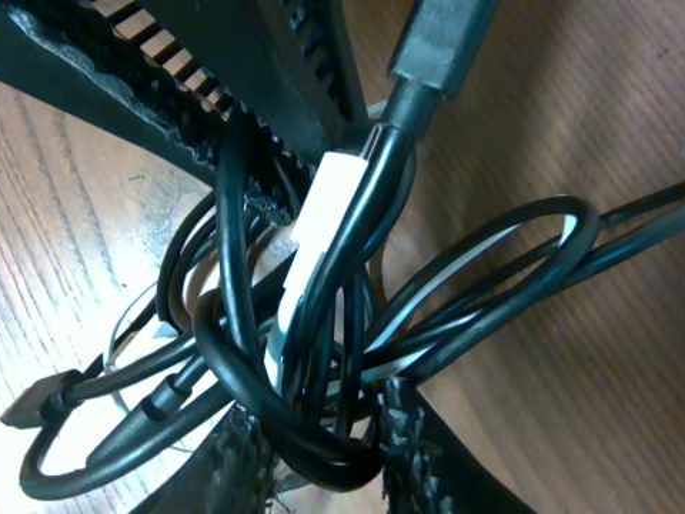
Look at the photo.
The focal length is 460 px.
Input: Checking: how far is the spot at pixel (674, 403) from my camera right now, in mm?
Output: 162 millimeters.
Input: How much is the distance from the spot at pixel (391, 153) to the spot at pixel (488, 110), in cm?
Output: 11.0 centimeters.
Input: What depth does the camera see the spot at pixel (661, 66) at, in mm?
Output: 170 millimeters.
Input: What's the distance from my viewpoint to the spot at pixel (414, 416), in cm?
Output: 8.0 centimeters.
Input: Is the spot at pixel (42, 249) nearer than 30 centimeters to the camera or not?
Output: Yes.
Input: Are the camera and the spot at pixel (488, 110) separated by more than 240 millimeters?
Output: No.
